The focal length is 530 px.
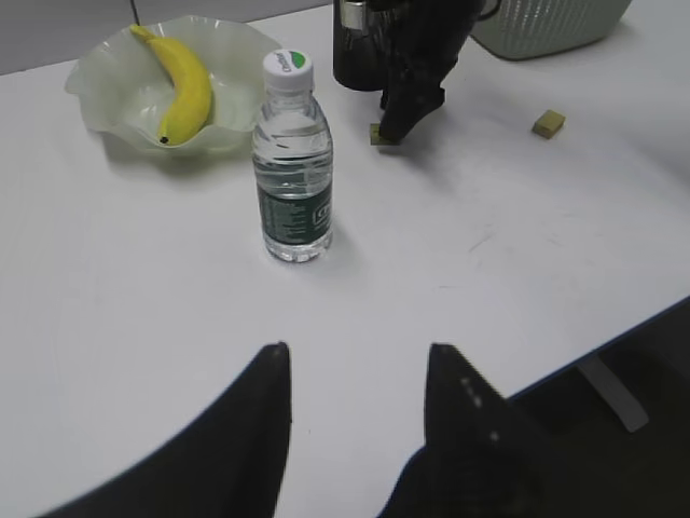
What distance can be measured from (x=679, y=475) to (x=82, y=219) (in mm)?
1167

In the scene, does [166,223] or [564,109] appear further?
[564,109]

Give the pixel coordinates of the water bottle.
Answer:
[292, 161]

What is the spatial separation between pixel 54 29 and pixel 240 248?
371 millimetres

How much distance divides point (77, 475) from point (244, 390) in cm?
30.3

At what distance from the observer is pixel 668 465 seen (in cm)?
106.1

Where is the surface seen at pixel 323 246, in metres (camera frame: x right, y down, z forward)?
(-0.018, 0.006, 0.443)

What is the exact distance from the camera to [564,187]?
512 mm

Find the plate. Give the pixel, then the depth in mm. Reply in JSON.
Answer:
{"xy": [119, 101], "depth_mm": 556}

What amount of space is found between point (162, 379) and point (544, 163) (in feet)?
1.326

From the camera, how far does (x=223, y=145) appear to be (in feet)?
1.665

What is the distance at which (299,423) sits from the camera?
0.356 meters

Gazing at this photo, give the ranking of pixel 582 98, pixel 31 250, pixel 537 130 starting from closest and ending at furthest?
pixel 31 250, pixel 537 130, pixel 582 98

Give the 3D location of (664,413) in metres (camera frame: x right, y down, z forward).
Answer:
(0.673, 0.368, 1.127)

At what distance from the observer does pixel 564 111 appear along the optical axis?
591 mm

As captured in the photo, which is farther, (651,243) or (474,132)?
(474,132)

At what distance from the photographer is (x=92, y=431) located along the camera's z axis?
34.8 cm

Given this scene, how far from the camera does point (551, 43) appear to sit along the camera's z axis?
25.23 inches

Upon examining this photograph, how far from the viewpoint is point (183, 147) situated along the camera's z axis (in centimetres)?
47.6
